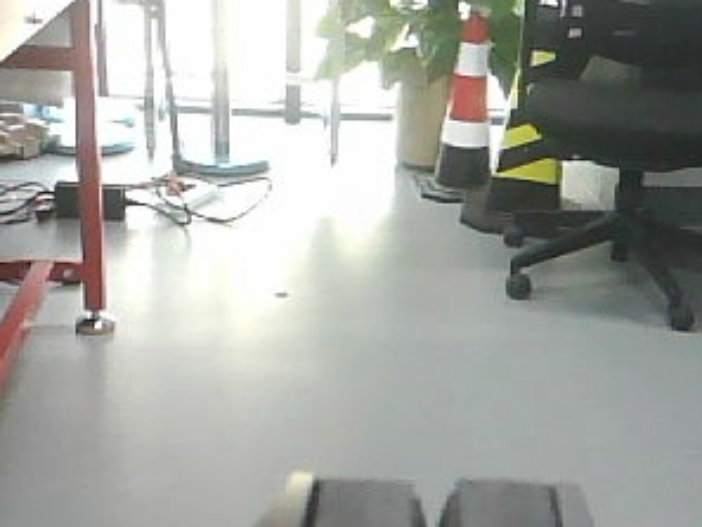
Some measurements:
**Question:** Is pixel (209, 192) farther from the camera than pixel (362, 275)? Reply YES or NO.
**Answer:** YES.

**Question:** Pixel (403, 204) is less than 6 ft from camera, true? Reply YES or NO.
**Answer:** NO.

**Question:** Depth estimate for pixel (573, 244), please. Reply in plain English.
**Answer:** That's 8.7 ft.

